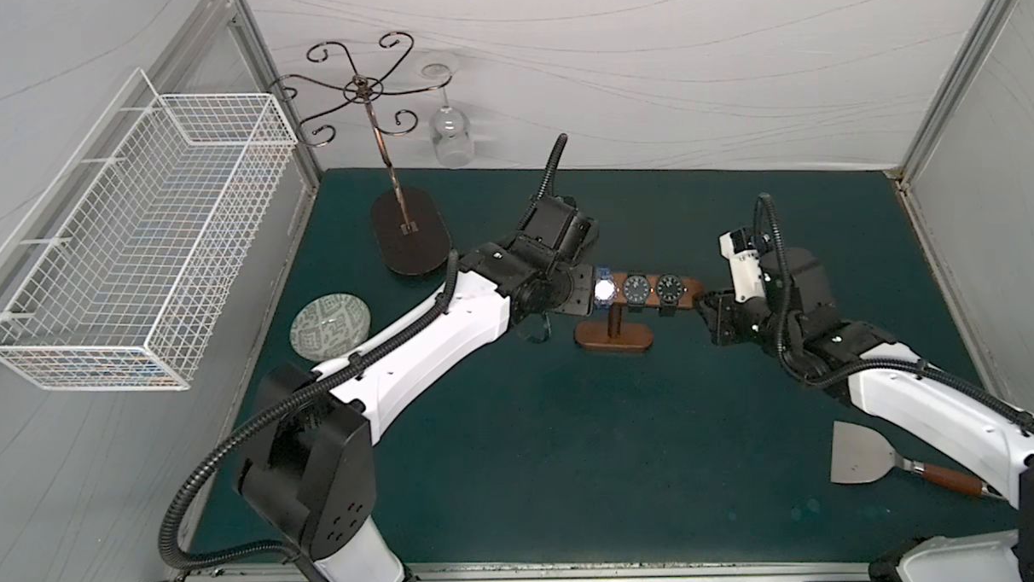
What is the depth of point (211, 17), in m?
0.888
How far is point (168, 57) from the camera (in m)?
0.823
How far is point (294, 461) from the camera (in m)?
0.474
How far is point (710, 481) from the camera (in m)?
0.864
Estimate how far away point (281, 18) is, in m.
1.015
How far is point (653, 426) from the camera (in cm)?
91.6
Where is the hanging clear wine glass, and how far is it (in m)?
(450, 128), 0.992 m
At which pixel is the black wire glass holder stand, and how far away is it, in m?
(405, 218), 1.113 m
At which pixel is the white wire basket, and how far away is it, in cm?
(129, 263), 70.2 cm
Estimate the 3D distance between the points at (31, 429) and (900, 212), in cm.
130.9
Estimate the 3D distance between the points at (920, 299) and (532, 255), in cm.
77.7
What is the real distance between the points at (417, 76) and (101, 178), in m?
0.403
